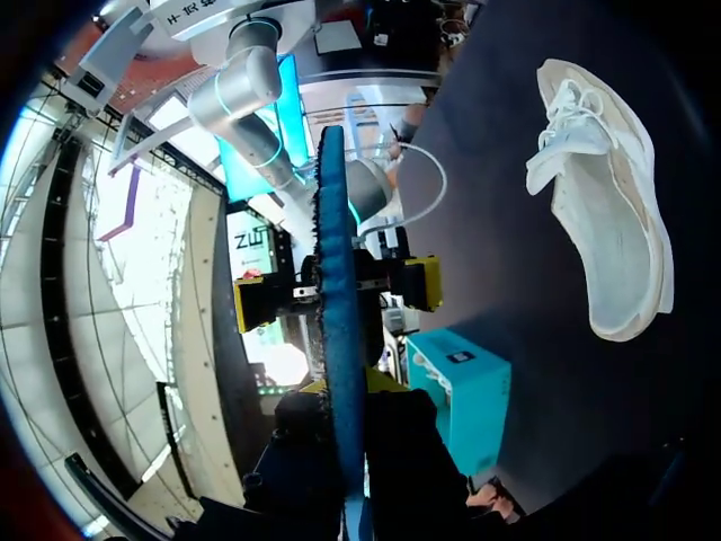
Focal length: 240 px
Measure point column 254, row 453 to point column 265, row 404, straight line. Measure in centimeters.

155.4 centimeters

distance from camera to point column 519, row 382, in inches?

13.6 inches

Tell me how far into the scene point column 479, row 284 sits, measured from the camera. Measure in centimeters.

49.1 centimeters

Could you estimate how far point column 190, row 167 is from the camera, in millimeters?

4190 millimeters

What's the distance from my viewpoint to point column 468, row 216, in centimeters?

49.0 centimeters

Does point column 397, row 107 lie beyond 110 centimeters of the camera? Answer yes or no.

yes

